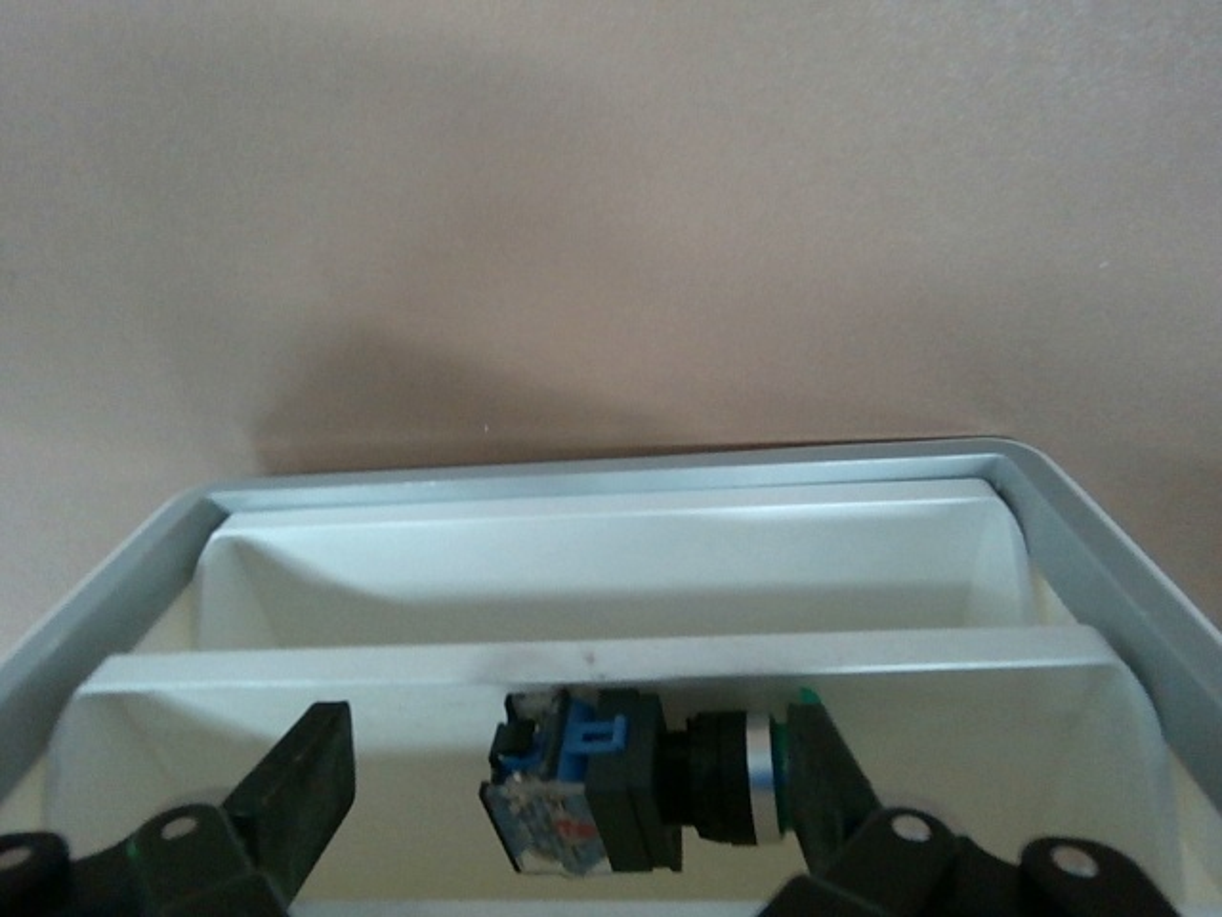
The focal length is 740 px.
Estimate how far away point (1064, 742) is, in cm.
16.9
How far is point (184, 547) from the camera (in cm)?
23.3
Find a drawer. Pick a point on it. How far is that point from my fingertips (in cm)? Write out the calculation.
Where the fingertips would meet: pixel (570, 746), depth ≈ 16.4 cm
Drawer: pixel (611, 574), depth ≈ 24.5 cm
Ahead = object depth − fingertip depth = 24.5 − 16.4 = 8.1 cm
Right of the fingertips ≈ 0.9 cm
Down from the fingertips ≈ -2.7 cm
Straight-line distance = √(ahead² + right² + down²) = √(8.1² + 0.9² + (-2.7)²) = 8.6 cm
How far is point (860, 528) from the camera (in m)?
0.226
